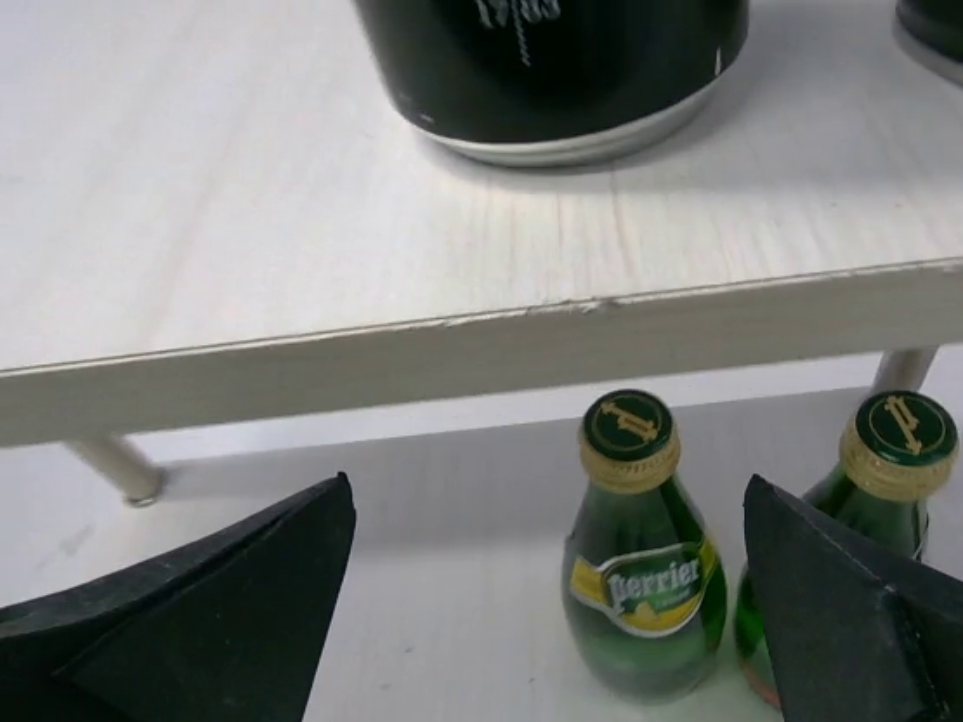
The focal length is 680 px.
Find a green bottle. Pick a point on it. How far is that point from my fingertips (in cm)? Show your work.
Where the fingertips would meet: pixel (544, 497), depth ≈ 14.9 cm
Green bottle: pixel (646, 597), depth ≈ 22.1 cm
Forward = object depth − fingertip depth = 22.1 − 14.9 = 7.2 cm
Right of the fingertips ≈ 3.0 cm
Down from the fingertips ≈ 4.2 cm
Total distance = √(forward² + right² + down²) = √(7.2² + 3.0² + 4.2²) = 8.9 cm
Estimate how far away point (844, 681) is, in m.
0.094
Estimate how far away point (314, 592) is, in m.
0.128
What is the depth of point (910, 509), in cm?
18.9
